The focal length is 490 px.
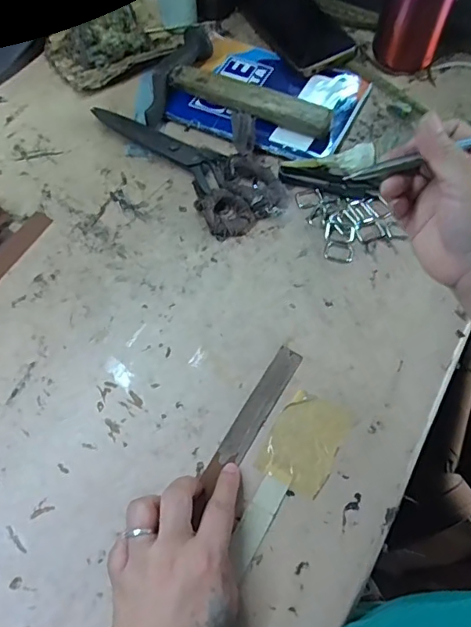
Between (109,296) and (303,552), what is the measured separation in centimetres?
25.8

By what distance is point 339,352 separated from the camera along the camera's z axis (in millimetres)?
403

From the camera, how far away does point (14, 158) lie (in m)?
0.512

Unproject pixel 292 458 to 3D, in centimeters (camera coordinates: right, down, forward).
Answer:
(4.2, 10.9, 36.7)

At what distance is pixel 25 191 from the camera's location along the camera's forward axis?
0.490 metres

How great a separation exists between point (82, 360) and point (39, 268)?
0.344 feet

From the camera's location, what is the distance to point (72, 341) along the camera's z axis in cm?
41.6

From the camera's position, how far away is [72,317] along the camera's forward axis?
1.397 feet

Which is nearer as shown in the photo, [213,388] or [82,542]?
[82,542]

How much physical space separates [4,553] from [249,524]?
172 millimetres

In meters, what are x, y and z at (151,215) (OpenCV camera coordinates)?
(-0.082, -0.095, 0.475)

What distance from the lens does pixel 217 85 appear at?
509 mm

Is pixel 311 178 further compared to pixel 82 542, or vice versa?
pixel 311 178

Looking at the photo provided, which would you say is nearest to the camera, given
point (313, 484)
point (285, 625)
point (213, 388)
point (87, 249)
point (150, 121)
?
point (285, 625)

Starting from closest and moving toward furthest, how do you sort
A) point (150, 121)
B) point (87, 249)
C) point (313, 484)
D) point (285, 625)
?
point (285, 625)
point (313, 484)
point (87, 249)
point (150, 121)

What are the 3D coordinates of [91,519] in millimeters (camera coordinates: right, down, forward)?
(-104, 148, 352)

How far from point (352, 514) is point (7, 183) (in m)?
0.442

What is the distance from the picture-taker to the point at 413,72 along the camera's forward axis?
0.558 metres

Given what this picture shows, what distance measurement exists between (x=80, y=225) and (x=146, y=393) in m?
0.184

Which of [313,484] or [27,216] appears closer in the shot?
[313,484]

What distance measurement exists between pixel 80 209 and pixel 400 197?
305 mm

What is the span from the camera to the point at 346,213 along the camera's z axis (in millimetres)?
463

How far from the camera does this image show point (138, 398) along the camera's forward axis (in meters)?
0.393
